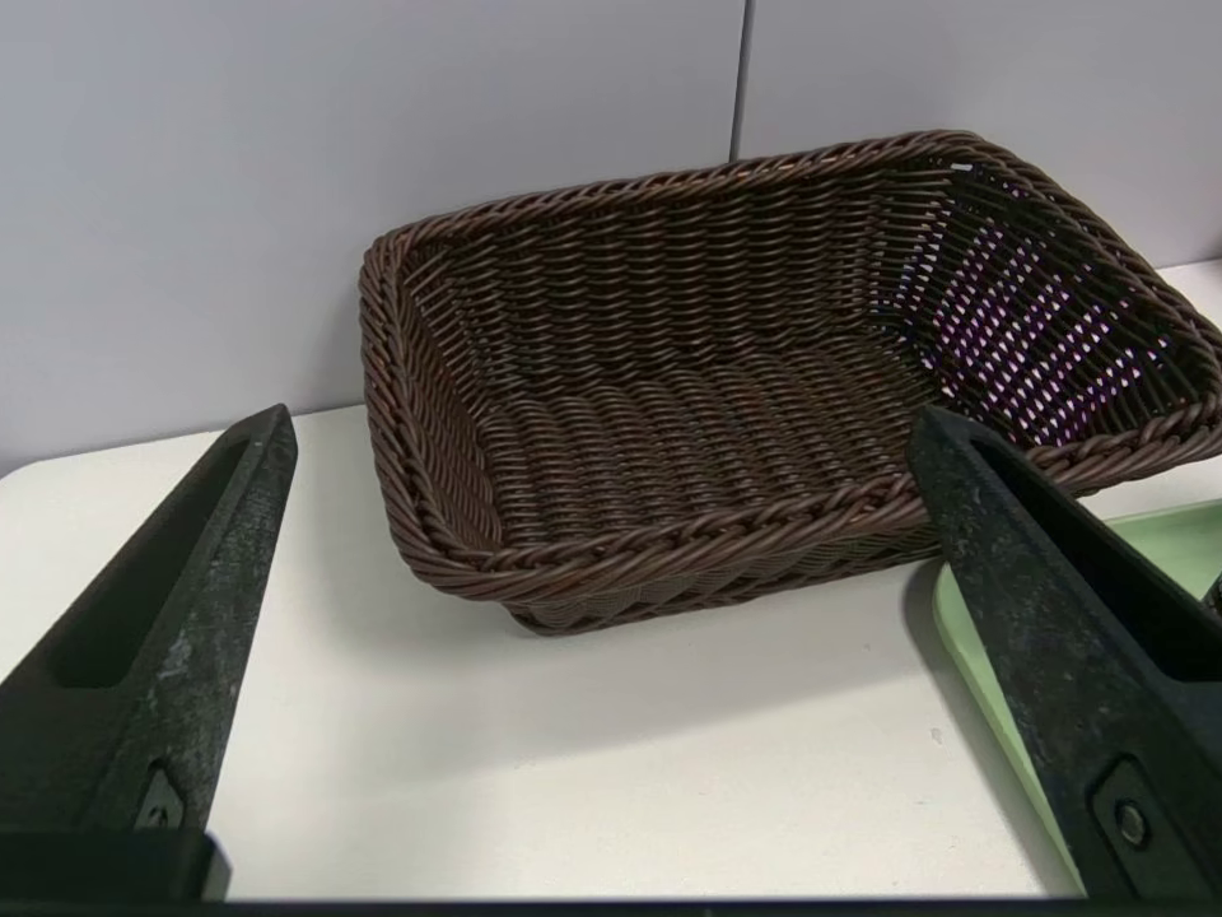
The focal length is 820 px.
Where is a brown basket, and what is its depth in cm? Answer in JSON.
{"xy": [667, 341], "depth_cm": 41.6}
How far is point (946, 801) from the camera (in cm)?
28.5
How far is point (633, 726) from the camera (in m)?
0.313
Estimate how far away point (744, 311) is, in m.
0.414
